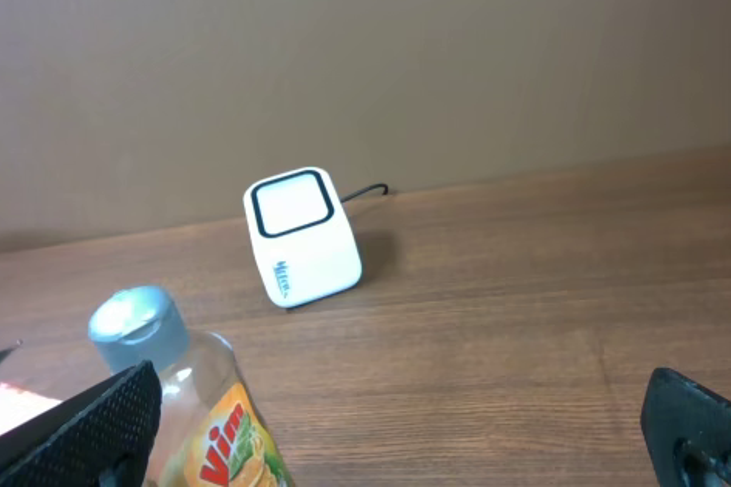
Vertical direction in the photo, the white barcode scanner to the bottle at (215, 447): down.
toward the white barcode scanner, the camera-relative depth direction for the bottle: farther
